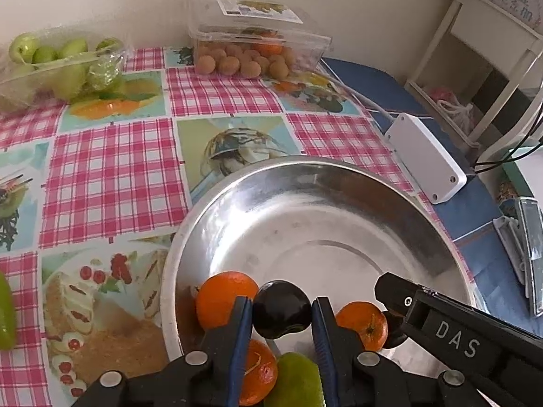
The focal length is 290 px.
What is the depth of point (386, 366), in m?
0.072
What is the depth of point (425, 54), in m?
0.466
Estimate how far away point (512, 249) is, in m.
0.301
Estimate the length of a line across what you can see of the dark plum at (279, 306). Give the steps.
Actual size ~ 2.4 cm
Endpoints: (272, 281), (287, 333)
Size in pixels = sqrt((287 - 272)**2 + (333 - 281)**2) = 54 px
